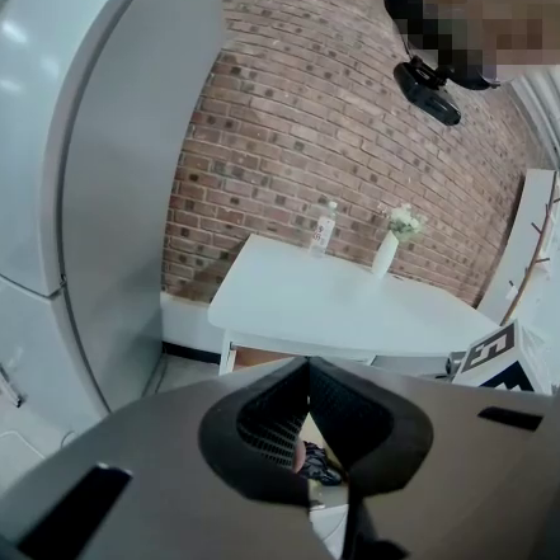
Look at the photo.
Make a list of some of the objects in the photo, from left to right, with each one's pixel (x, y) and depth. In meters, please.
clear plastic bottle: [318, 246], 0.730 m
white flower vase: [384, 258], 0.770 m

